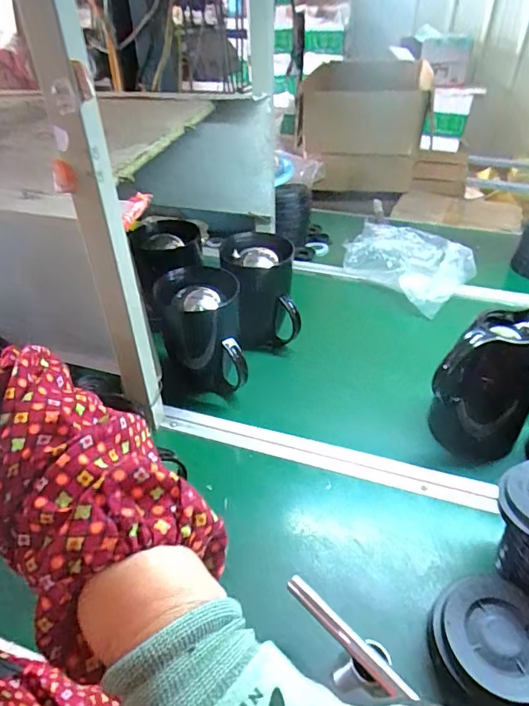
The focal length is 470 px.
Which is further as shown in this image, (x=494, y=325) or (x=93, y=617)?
(x=494, y=325)

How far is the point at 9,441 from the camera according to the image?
0.855 feet

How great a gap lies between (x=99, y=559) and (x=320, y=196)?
1727 millimetres

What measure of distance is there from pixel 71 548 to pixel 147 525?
0.037 metres

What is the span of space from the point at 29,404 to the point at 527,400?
25.05 inches

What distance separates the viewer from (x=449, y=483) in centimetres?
64.7

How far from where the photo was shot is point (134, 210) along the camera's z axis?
57.0cm

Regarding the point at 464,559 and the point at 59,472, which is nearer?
the point at 59,472

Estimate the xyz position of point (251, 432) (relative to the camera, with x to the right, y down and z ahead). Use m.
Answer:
(-0.020, 0.122, 0.722)

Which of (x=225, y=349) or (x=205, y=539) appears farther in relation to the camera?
(x=225, y=349)

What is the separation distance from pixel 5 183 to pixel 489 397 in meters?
0.749

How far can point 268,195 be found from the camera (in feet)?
3.517

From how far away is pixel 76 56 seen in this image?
430 millimetres

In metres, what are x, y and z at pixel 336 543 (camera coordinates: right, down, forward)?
(0.089, 0.237, 0.585)

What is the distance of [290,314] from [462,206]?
1.244 metres

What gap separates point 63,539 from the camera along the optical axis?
0.736 feet

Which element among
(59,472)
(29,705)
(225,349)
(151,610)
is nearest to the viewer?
(151,610)

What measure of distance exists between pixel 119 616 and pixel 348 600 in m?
0.394

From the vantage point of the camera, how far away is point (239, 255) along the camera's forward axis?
82.3 cm

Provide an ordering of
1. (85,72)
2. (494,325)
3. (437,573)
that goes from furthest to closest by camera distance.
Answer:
(494,325) → (437,573) → (85,72)

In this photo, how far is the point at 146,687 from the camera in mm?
190

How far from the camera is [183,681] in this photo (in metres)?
0.190

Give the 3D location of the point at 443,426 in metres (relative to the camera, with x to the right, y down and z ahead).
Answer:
(0.264, 0.108, 0.697)
